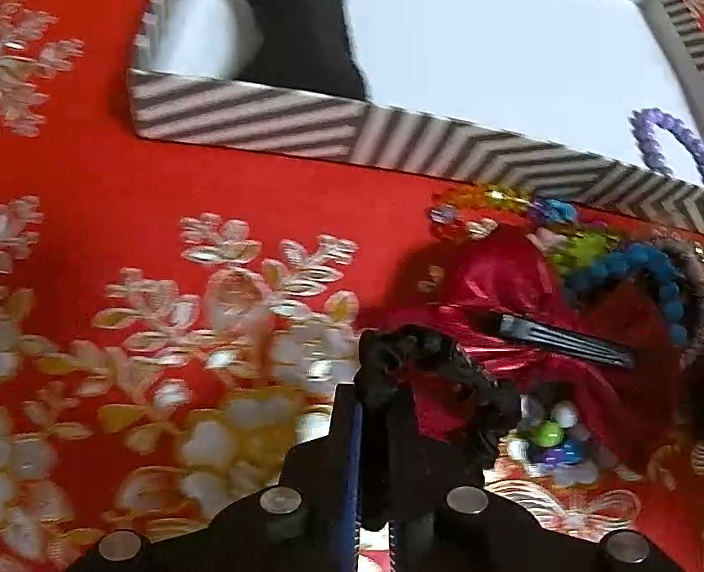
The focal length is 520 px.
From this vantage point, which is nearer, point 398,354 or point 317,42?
point 398,354

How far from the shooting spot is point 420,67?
227 millimetres

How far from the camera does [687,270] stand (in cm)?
19.3

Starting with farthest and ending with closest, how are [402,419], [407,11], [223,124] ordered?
1. [407,11]
2. [223,124]
3. [402,419]

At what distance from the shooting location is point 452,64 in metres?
0.23

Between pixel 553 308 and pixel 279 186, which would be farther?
pixel 279 186

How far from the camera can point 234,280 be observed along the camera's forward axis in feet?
0.56

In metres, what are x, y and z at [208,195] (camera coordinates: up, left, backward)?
(0.032, 0.052, -0.179)

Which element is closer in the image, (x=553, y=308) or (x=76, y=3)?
(x=553, y=308)

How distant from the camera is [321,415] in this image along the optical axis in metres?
0.16

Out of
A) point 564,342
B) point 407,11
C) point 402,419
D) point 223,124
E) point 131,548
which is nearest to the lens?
point 131,548

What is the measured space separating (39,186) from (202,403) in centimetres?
10.2

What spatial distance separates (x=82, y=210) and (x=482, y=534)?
0.534ft

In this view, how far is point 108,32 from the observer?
0.653ft

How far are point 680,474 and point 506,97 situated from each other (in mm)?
194

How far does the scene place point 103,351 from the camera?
0.492 feet

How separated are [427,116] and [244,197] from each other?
0.232ft

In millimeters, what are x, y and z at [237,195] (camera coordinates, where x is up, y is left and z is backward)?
(32, 42, -182)

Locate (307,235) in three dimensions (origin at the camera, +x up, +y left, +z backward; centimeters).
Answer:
(1.8, 1.6, -18.2)

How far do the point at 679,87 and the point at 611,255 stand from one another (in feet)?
0.68

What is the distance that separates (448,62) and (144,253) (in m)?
0.17

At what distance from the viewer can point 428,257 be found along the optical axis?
0.623ft

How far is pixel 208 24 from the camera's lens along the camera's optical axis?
0.687ft
